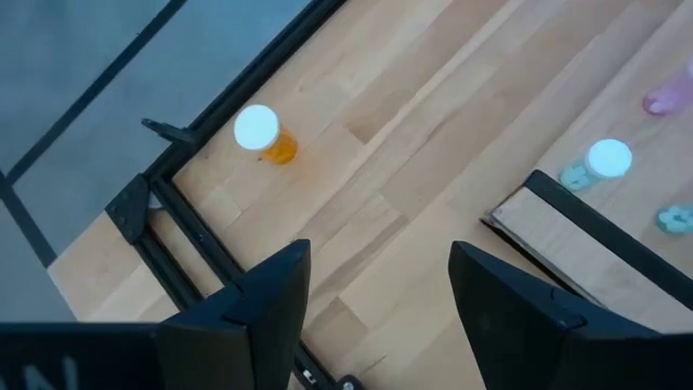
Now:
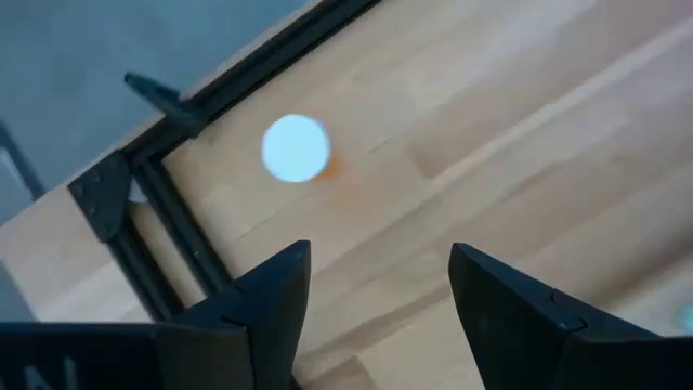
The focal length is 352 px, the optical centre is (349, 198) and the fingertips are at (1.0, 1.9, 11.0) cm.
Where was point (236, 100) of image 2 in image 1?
[221, 123]
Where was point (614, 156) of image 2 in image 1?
[496, 92]
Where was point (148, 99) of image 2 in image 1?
[159, 130]
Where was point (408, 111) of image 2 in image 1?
[341, 100]
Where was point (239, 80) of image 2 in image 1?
[220, 109]
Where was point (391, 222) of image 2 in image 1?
[344, 181]
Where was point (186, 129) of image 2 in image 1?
[187, 146]
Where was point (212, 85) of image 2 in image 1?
[201, 115]
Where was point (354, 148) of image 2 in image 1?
[308, 136]
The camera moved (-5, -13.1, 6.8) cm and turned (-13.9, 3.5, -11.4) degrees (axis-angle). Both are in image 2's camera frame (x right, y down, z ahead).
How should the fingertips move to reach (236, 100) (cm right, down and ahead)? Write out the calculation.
Same point in image 1: (221, 123)
Lens distortion: small
With the camera's turn undone = (221, 123) rotated by (13.9, -3.5, 11.4) degrees = (211, -6)
Parallax in y = -6 - 100 = -106 px
Pixels from centre = -6 - 198 = -204 px
Depth = (focal length * move down - pixels from centre * move ahead) / parallax = (352 * (-13.1) - (-204) * 6.8) / (-106) = (-4611.2 - (-1387.2)) / (-106) = -3224 / (-106) = 30.4 cm
Right of the camera = (x - centre x) * depth / focal length = (236 - 349) * 30.4 / 352 = -9.8 cm
Down from the camera = (y - centre y) * depth / focal length = (100 - 198) * 30.4 / 352 = -8.5 cm
From the fingertips = (right, down, depth) - fingertips = (-9.8, -8.5, 30.4) - (1.0, 1.9, 11.0) = (-10.8, -10.4, 19.4) cm
Between the fingers? no
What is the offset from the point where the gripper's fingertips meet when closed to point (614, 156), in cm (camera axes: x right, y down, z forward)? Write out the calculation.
Same point in image 1: (496, 92)
Lens distortion: small
With the camera's turn undone = (496, 92) rotated by (13.9, -3.5, 11.4) degrees = (512, 28)
Parallax in y = 28 - 156 = -128 px
Pixels from centre = 28 - 198 = -170 px
Depth = (focal length * move down - pixels from centre * move ahead) / parallax = (352 * (-13.1) - (-170) * 6.8) / (-128) = (-4611.2 - (-1156)) / (-128) = -3455.2 / (-128) = 27.0 cm
Right of the camera: about 20.6 cm
Down from the camera: about -3.2 cm
From the fingertips = (right, down, depth) - fingertips = (20.6, -3.2, 27.0) - (1.0, 1.9, 11.0) = (19.6, -5.1, 16.0) cm
Between the fingers? no
